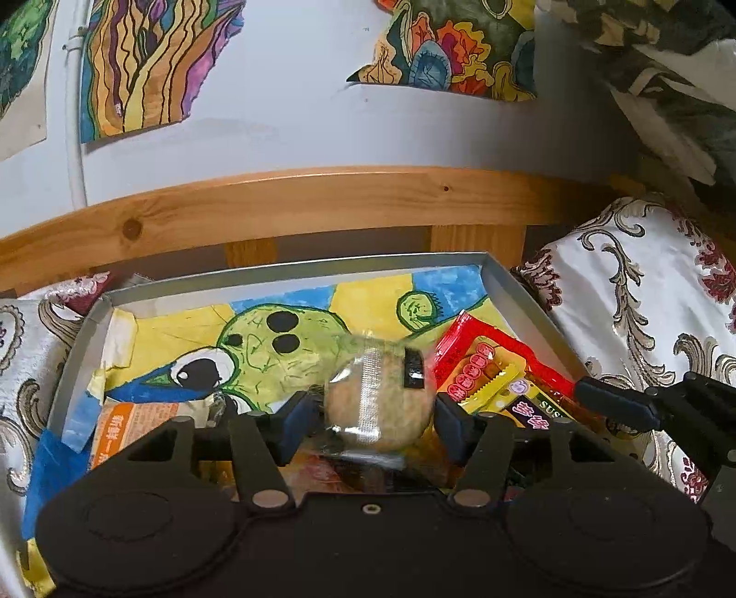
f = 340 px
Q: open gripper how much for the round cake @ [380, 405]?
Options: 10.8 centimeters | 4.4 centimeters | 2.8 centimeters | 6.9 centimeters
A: 4.4 centimeters
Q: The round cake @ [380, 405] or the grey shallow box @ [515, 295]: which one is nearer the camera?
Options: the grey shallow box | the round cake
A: the round cake
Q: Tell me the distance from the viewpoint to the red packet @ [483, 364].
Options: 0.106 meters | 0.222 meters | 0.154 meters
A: 0.222 meters
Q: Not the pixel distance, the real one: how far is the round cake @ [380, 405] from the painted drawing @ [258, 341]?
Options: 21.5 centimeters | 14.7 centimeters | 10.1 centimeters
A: 14.7 centimeters
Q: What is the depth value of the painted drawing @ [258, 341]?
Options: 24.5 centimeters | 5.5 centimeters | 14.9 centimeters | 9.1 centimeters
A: 24.5 centimeters
